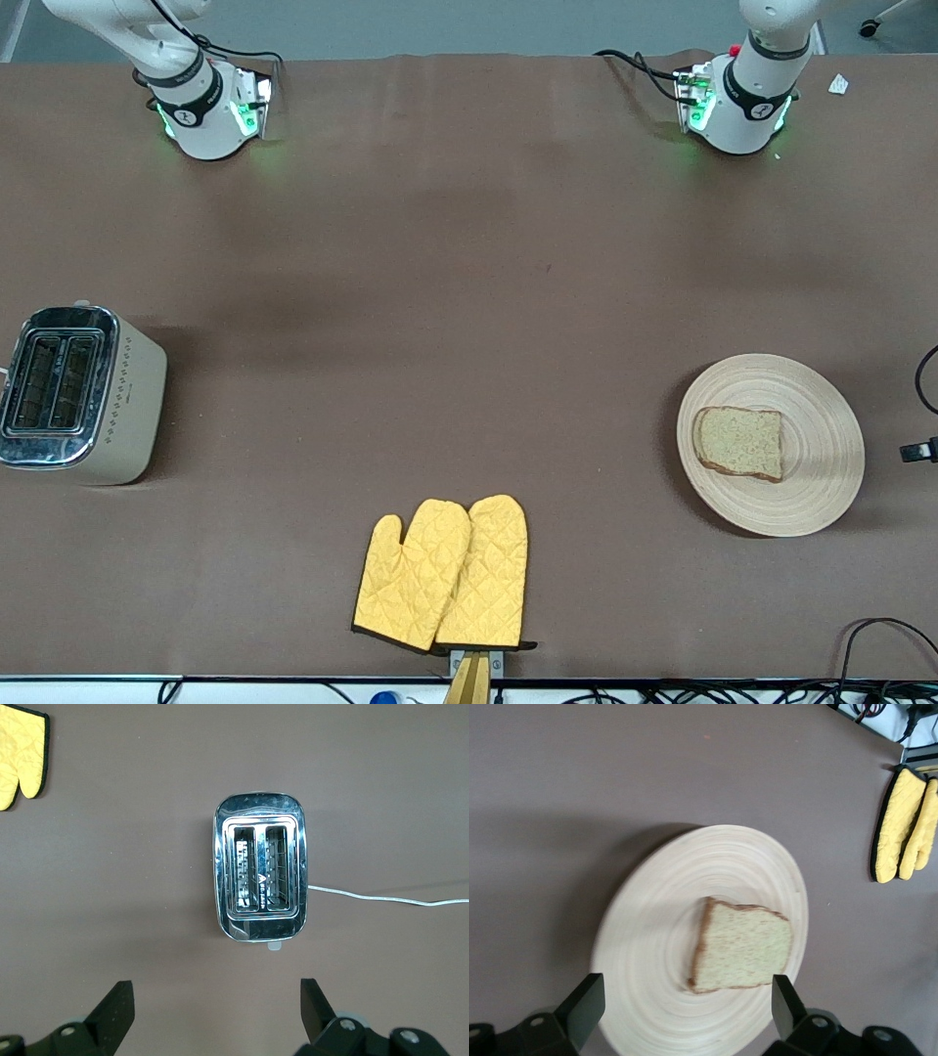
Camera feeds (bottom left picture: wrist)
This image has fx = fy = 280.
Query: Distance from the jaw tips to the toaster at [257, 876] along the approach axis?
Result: 31.8 centimetres.
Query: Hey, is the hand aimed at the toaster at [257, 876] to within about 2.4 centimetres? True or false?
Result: False.
